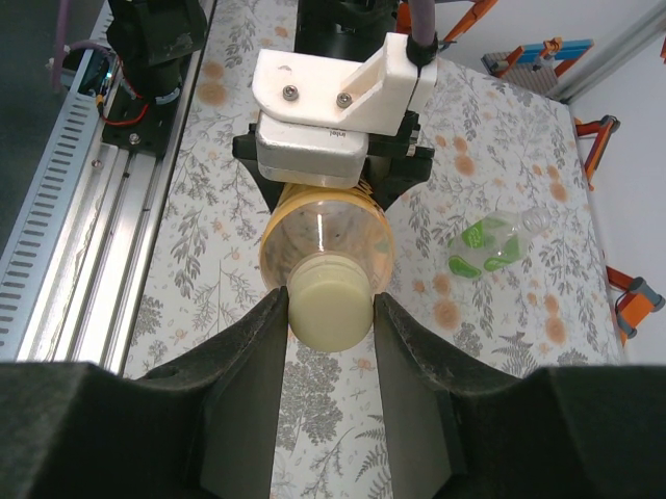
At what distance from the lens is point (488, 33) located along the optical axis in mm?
779

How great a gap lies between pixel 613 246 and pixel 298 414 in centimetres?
64.6

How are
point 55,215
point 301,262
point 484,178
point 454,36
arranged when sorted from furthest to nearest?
point 454,36 → point 484,178 → point 55,215 → point 301,262

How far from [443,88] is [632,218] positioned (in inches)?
15.90

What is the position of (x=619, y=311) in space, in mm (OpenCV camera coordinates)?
(491, 110, 699)

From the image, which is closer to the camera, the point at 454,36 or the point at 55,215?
the point at 55,215

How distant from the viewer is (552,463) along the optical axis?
0.04 metres

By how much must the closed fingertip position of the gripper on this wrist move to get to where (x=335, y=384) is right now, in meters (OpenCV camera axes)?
(0.002, 0.138, 0.322)

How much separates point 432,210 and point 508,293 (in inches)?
6.62

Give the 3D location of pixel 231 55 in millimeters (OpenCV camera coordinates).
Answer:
(-149, -277, 586)

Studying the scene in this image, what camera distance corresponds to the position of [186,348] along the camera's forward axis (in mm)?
429

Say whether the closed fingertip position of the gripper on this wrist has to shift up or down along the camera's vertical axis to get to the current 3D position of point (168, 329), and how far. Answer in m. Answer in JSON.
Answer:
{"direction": "down", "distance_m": 0.066}

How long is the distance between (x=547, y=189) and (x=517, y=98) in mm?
201

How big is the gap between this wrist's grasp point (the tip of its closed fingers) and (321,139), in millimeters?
59

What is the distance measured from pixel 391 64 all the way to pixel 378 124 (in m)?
0.02

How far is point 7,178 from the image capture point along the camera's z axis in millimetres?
427

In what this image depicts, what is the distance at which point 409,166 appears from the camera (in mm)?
212

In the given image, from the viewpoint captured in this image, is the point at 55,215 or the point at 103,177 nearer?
the point at 55,215

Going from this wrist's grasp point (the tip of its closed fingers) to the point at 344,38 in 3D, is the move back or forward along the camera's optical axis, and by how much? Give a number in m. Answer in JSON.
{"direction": "forward", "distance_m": 0.063}

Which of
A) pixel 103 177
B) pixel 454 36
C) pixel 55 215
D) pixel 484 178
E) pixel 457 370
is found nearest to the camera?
pixel 457 370

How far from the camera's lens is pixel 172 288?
0.45 meters

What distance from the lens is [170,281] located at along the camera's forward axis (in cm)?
44.8

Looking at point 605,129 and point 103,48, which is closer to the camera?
point 103,48

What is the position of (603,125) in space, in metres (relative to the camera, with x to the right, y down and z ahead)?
(0.530, -0.243, 0.801)

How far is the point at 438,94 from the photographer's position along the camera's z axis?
715 millimetres

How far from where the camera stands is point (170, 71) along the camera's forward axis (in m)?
0.47

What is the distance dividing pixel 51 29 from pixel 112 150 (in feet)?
0.60
